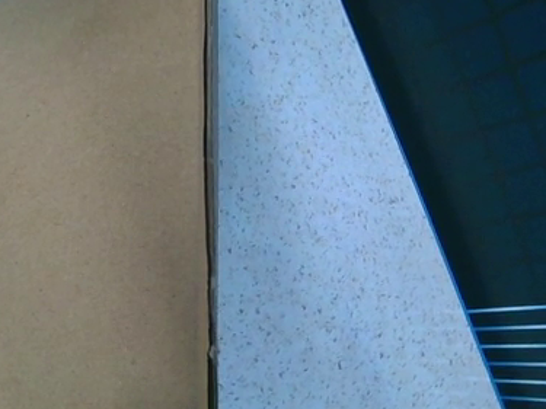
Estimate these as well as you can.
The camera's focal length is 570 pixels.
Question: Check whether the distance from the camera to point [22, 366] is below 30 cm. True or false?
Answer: True

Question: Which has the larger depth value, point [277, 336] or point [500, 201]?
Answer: Point [500, 201]

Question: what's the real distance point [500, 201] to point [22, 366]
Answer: 41.8 cm

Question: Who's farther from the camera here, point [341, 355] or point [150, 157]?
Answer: Point [341, 355]

